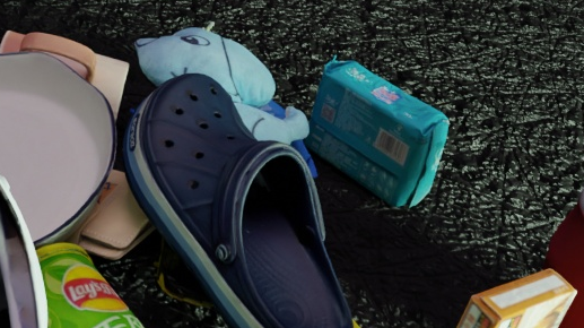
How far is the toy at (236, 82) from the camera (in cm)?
88.1
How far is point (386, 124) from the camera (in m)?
0.919
